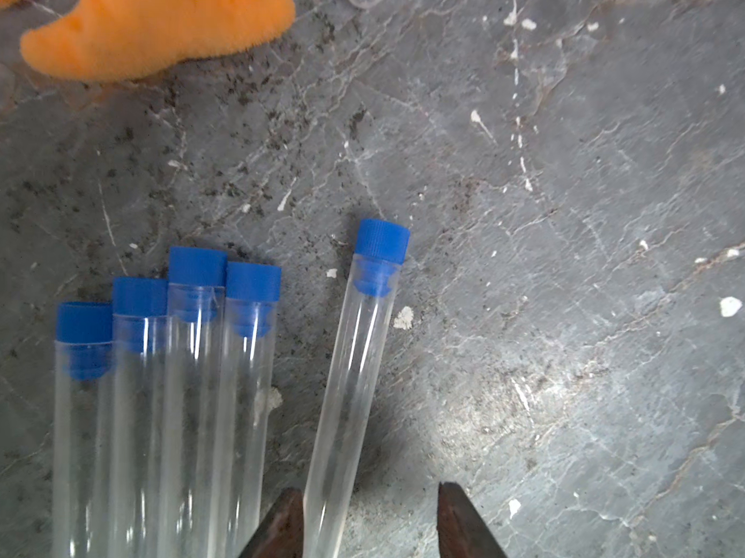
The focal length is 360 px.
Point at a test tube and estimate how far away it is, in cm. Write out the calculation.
Pixel: (380, 250)
Edge pixels: (318, 426), (363, 436)
Size in the image = sqrt((363 - 318)^2 + (436 - 426)^2) = 46 px
Physical size ≈ 1.5 cm
Depth = focal length * physical size / size in the image = 360 * 1.5 / 46 = 11.7 cm
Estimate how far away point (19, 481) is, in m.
0.12
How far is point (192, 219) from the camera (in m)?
0.12
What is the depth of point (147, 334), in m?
0.11
